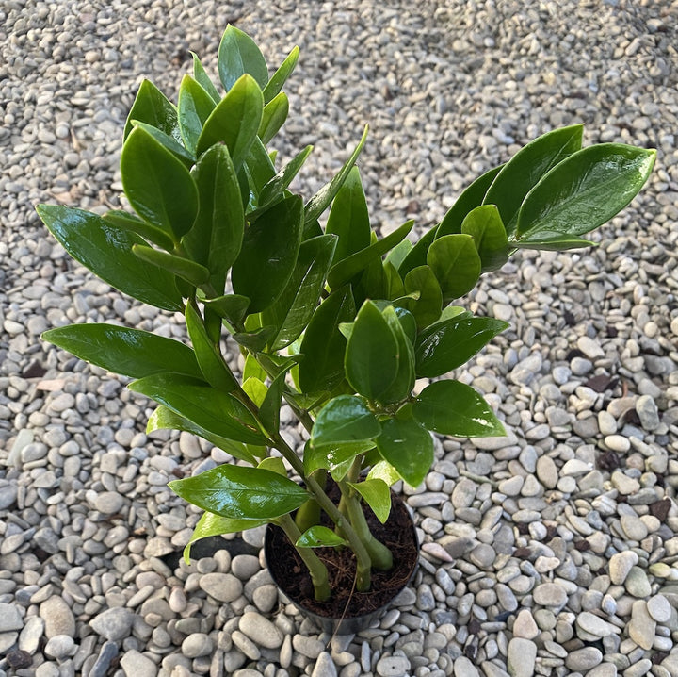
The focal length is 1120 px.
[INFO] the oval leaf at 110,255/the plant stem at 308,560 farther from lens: plant stem
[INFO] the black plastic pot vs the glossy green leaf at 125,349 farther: black plastic pot
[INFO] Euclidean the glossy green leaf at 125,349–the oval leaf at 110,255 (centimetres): 5.7
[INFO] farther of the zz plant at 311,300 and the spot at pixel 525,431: spot at pixel 525,431
